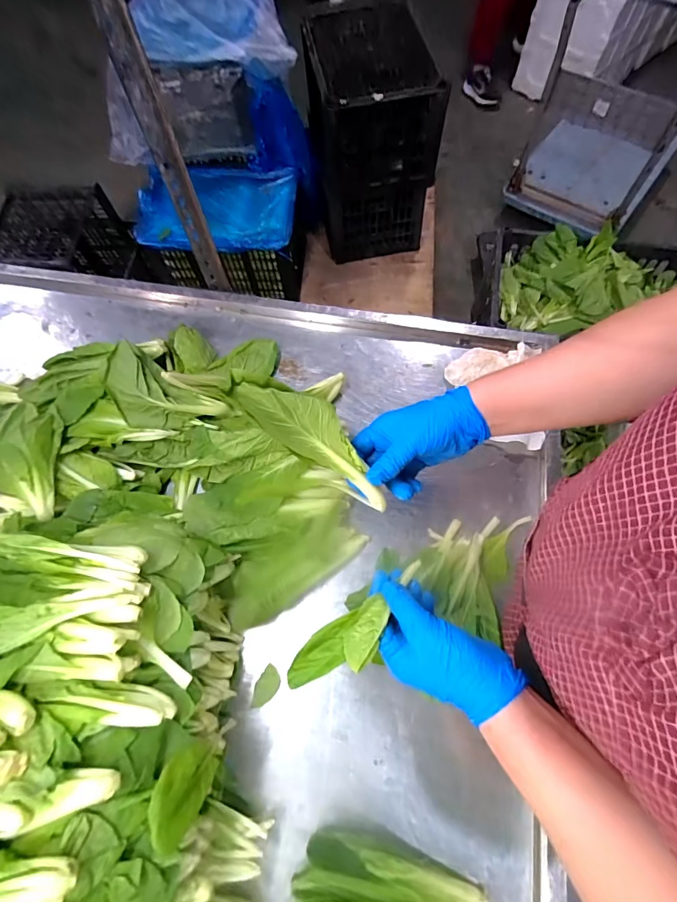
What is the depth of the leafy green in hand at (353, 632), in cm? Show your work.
Edge pixels: (287, 674), (420, 566)
Real size: about 15.5 cm
Size in the image = sqrt((420 - 287)^2 + (674 - 566)^2) = 171 px
Focal length: about 420 px
Depth = focal length * real size / size in the image = 420 * 15.5 / 171 = 38.1 cm
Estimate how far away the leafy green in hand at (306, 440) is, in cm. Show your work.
Edge pixels: (234, 388), (385, 502)
Real size: about 18.4 cm
Size in the image = sqrt((385 - 234)^2 + (502 - 388)^2) = 189 px
Depth = focal length * real size / size in the image = 420 * 18.4 / 189 = 40.9 cm
